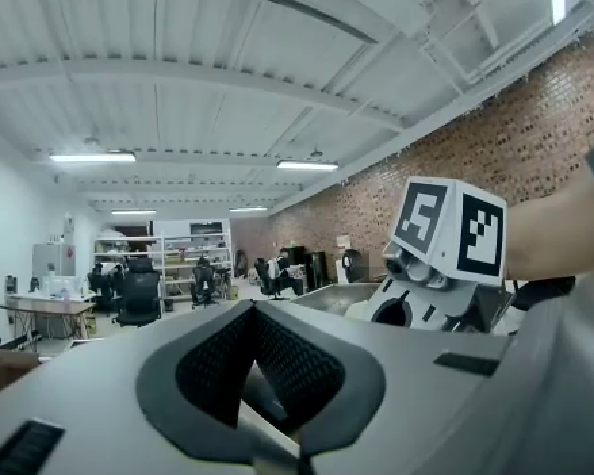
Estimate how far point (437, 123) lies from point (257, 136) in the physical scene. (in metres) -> 2.715 m
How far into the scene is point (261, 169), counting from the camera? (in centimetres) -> 385.1 cm
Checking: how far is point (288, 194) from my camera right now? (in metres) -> 4.595 m
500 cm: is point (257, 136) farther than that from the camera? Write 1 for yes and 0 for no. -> 0
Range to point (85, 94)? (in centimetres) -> 101.2 cm
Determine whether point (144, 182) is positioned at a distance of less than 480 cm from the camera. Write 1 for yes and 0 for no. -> 1
